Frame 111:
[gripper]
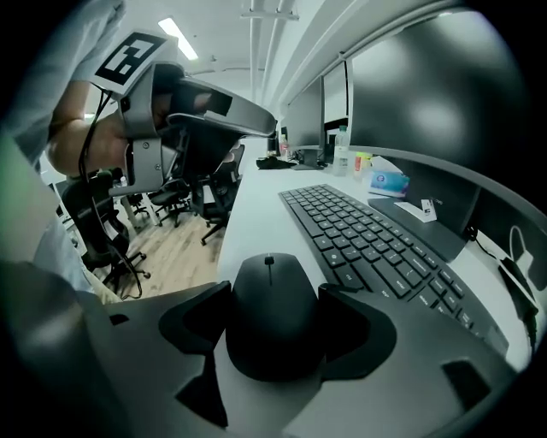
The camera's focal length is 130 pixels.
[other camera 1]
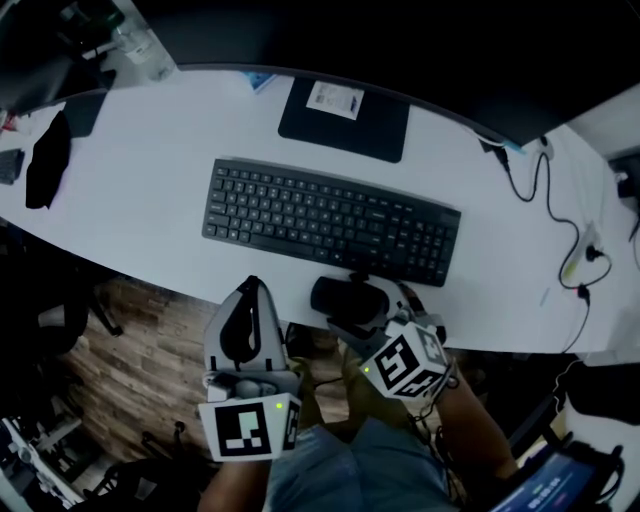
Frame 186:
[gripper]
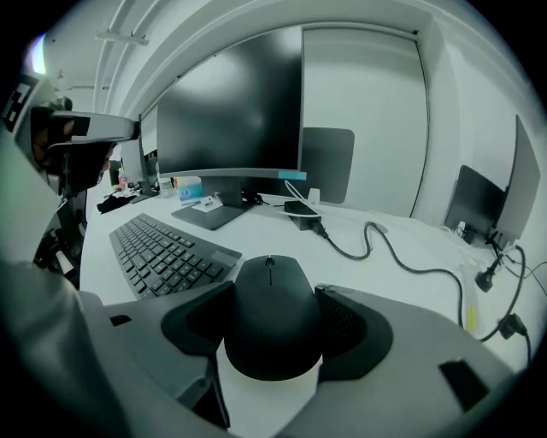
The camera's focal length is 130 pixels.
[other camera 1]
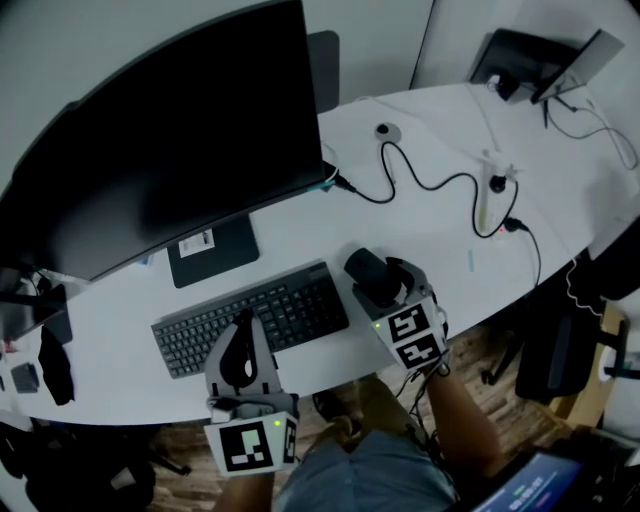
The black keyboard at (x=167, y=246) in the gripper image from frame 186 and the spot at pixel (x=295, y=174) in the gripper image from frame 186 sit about twenty-four centimetres from each other.
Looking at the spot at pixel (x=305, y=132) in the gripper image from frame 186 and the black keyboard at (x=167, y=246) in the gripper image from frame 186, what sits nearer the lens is the black keyboard at (x=167, y=246) in the gripper image from frame 186.
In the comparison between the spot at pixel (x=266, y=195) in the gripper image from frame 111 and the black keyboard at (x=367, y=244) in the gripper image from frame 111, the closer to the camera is the black keyboard at (x=367, y=244) in the gripper image from frame 111.
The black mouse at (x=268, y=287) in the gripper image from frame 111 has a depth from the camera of ten centimetres.
